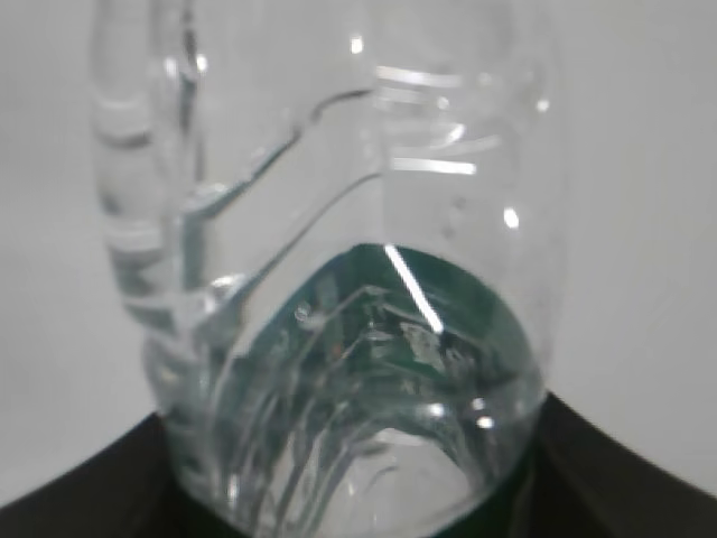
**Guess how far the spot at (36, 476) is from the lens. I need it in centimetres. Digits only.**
22.1

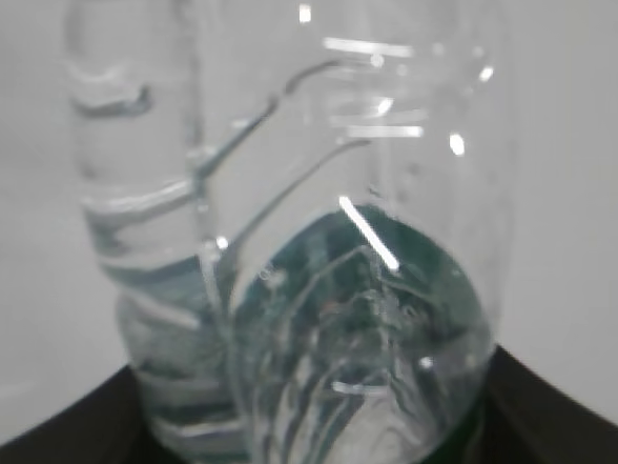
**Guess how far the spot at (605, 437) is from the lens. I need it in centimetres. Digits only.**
6.8

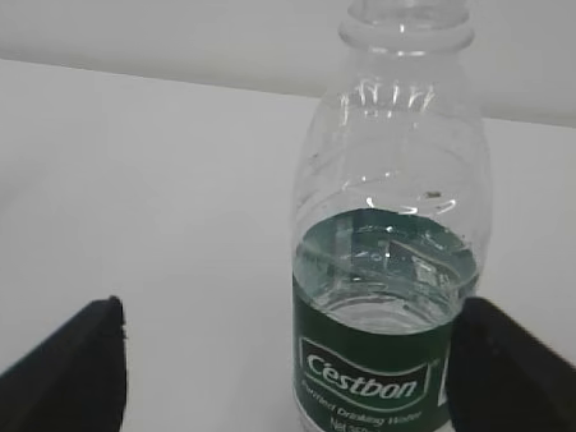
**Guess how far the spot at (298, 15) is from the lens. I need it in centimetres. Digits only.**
46.1

